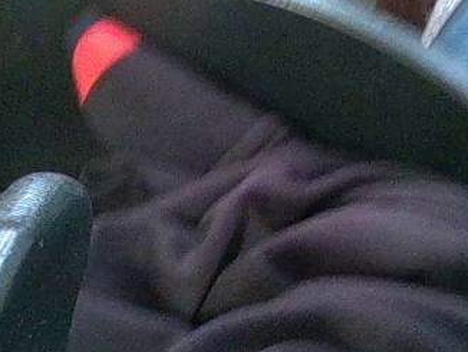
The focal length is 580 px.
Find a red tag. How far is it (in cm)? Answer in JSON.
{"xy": [102, 52], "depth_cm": 22.0}
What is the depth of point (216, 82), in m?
0.231
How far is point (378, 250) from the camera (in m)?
0.141
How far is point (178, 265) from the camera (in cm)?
18.2
